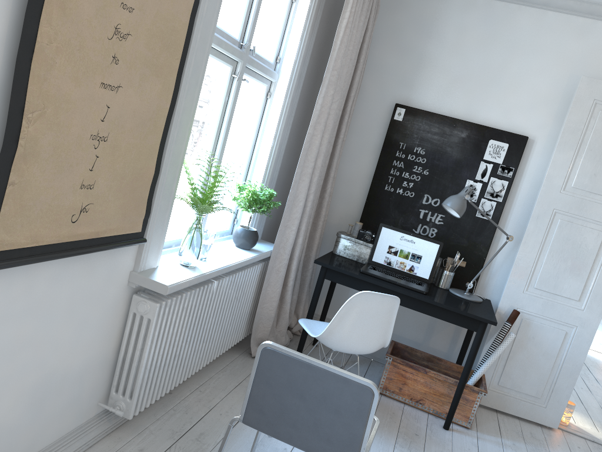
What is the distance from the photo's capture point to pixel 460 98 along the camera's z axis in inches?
147

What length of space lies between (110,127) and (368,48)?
2.54 meters

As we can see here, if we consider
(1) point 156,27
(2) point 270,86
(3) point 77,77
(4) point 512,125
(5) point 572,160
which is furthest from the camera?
(4) point 512,125

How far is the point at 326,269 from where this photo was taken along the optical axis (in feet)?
11.1

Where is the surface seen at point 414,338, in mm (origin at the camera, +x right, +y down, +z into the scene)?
(865, 783, 3985)

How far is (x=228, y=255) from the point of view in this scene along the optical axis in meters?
2.87

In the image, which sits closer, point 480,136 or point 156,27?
point 156,27

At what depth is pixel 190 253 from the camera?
7.90 ft

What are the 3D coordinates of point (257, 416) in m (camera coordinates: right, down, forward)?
(-0.15, 0.63, 1.82)

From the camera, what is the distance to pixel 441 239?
3803 mm

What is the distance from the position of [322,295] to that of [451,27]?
2.20 meters

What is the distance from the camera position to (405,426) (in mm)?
3133

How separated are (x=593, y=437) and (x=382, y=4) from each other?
11.5ft

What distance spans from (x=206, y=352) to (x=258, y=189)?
3.20 feet

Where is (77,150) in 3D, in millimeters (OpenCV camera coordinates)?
(-678, -256, 1579)

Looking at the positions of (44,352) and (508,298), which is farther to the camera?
(508,298)

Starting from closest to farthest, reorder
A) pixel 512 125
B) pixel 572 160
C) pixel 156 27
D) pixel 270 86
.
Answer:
1. pixel 156 27
2. pixel 270 86
3. pixel 572 160
4. pixel 512 125

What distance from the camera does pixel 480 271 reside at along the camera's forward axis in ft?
11.7

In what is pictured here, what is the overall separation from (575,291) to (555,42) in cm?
170

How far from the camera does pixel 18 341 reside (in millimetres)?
1660

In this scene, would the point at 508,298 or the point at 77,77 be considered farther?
the point at 508,298

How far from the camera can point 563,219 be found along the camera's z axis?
3.49 m

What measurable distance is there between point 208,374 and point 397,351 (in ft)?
4.56
